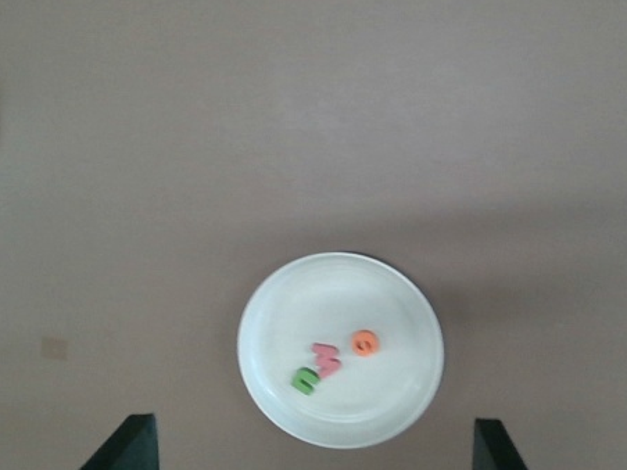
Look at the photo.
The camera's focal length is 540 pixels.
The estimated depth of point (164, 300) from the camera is 56.8 cm.
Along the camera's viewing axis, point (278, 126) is 52.2 cm out.
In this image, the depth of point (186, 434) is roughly 58.7 cm.
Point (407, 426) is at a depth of 51.6 cm.
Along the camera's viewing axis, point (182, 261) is 55.9 cm out.
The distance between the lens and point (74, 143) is 55.9 cm.
